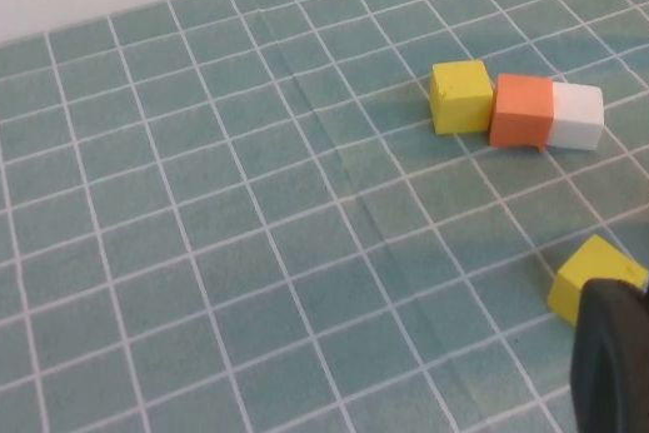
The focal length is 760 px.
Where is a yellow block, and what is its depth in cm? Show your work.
Pixel: (463, 94)
Edges: (459, 61), (463, 131)
Size in pixels = sqrt((463 - 459)^2 + (131 - 61)^2) = 70 px
Actual size ≈ 4.7 cm
Depth = focal length * actual size / size in pixels = 760 * 4.7 / 70 = 51.0 cm
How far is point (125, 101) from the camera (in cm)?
54.8
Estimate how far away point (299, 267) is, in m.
0.455
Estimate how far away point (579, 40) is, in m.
0.583
